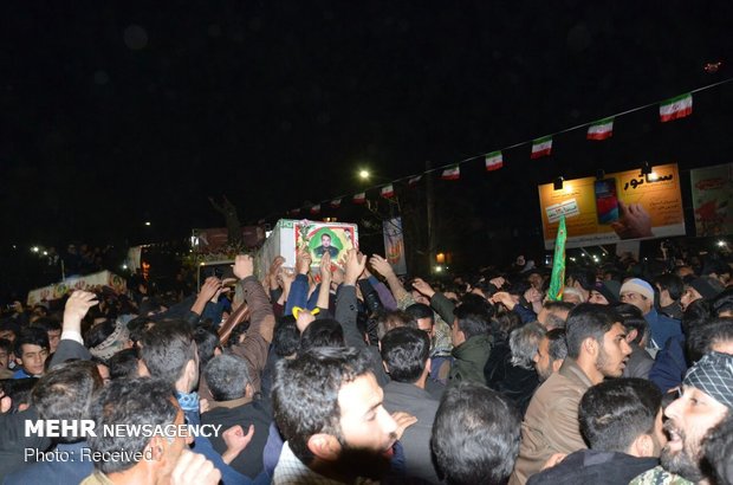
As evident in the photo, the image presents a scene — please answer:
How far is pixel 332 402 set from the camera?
2.25 m

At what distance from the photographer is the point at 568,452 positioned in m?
3.60

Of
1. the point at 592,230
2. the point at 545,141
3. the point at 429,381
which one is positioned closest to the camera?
the point at 429,381

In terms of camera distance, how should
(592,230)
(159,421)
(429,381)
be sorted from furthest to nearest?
(592,230)
(429,381)
(159,421)

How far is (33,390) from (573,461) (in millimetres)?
2955

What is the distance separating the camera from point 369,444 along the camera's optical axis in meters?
2.25

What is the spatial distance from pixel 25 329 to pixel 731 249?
79.9 ft

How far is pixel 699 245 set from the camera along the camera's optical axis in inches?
1216

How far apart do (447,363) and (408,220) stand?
32382mm

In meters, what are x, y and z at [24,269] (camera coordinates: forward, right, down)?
(32.84, -19.36, 1.50)

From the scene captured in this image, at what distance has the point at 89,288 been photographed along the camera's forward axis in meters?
18.6

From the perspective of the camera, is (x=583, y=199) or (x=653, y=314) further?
(x=583, y=199)

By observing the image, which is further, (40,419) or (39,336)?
(39,336)

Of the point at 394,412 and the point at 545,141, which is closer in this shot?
the point at 394,412

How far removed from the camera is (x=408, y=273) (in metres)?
35.7

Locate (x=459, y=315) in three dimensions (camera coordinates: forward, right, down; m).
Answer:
(5.54, 0.89, 0.69)

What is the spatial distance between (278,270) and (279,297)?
15.8 inches

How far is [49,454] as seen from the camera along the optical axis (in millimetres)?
3088

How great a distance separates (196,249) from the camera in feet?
80.2

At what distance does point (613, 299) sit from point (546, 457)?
212 inches

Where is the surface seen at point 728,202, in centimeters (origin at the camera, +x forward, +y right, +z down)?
(2819, 1759, -192)

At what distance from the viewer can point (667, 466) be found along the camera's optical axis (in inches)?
95.5

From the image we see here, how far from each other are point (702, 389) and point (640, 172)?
29.7 metres
